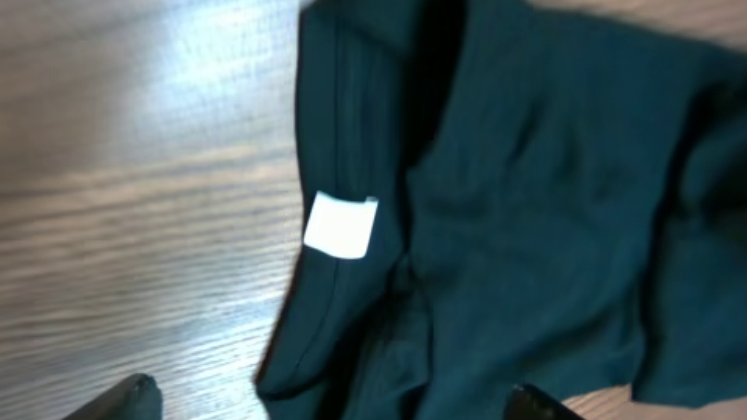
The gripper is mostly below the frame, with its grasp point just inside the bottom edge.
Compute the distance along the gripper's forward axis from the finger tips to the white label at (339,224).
138 mm more.
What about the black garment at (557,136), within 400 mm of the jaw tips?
yes
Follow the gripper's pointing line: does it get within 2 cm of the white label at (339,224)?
no
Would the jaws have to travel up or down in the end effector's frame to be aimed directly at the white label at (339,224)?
It's down.
